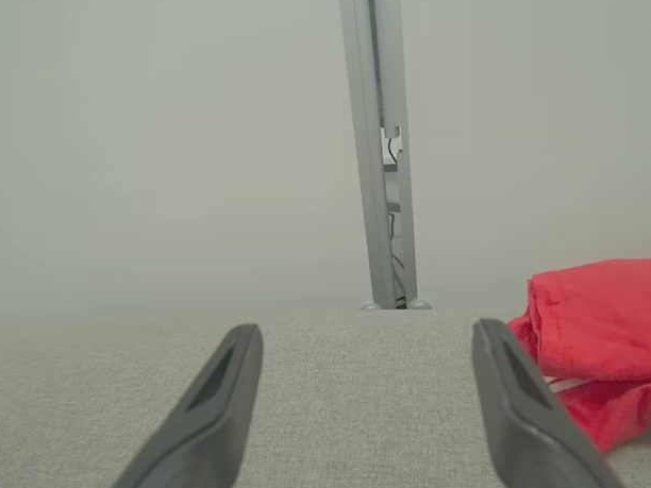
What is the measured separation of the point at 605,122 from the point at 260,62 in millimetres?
449

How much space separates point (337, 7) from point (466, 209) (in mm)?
313

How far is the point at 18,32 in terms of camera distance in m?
0.74

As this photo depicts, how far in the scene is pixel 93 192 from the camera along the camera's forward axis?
0.81 metres

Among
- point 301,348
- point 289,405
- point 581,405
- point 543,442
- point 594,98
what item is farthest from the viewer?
point 594,98

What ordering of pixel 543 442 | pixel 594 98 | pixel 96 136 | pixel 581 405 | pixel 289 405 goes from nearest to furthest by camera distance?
1. pixel 543 442
2. pixel 581 405
3. pixel 289 405
4. pixel 594 98
5. pixel 96 136

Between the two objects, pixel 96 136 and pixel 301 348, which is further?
pixel 96 136

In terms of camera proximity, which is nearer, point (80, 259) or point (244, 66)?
point (244, 66)

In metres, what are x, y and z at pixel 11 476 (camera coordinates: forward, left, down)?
(0.341, 0.202, 0.150)

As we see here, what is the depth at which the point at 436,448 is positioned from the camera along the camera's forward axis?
30.0cm

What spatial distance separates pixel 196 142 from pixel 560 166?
0.50m

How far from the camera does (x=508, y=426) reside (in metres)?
0.08

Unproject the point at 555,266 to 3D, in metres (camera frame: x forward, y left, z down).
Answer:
(0.707, -0.319, 0.031)

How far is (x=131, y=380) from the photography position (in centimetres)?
43.7

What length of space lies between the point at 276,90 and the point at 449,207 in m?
0.28

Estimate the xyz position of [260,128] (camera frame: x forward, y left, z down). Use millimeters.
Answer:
(726, 90, -159)

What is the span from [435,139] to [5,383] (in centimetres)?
54.8

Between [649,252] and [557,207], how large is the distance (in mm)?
136

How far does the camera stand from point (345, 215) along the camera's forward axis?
2.443ft

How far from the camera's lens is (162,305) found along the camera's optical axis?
0.86 metres

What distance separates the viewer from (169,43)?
0.71 meters

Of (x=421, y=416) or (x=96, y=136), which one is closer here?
(x=421, y=416)

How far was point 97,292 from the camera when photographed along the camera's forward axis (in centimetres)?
88.0
